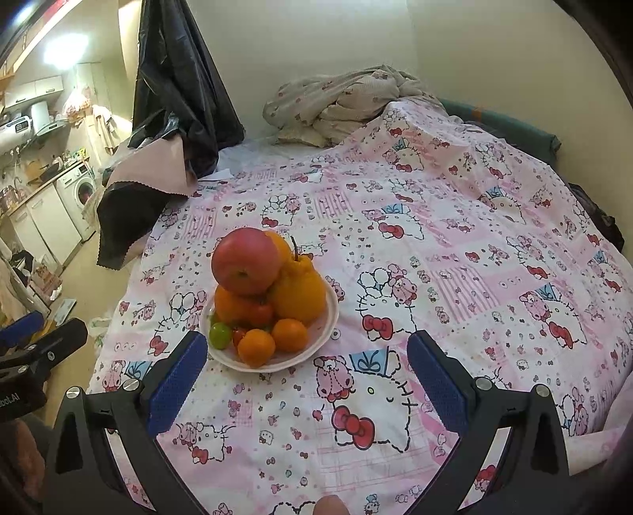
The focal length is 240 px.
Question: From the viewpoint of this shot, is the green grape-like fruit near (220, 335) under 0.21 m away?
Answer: No

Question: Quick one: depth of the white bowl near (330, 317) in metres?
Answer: 0.320

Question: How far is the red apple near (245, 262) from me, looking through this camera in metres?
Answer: 0.261

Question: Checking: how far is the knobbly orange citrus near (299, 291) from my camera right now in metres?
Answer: 0.298

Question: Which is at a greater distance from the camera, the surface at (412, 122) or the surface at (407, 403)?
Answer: surface at (412, 122)

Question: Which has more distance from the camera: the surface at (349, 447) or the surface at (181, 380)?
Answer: surface at (349, 447)

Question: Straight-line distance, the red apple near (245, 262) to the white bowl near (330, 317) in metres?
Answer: 0.136

